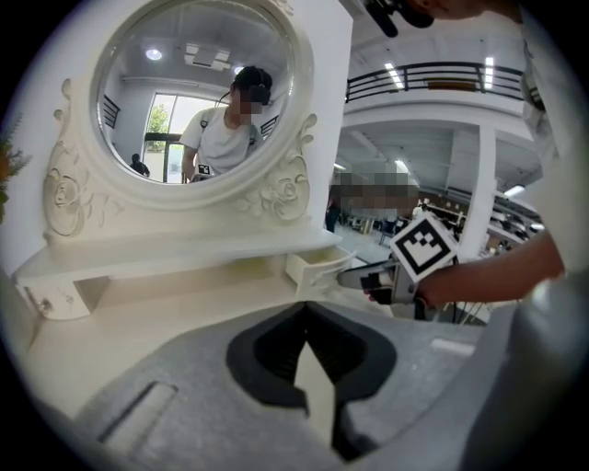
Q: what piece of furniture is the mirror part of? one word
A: Vanity
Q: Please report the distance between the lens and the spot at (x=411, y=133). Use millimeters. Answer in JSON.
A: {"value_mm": 1923}
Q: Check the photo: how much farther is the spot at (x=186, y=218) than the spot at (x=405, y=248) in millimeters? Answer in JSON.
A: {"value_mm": 81}
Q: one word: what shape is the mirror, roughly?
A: Round
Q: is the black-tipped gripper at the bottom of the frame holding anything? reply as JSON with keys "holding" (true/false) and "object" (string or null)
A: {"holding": false, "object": null}
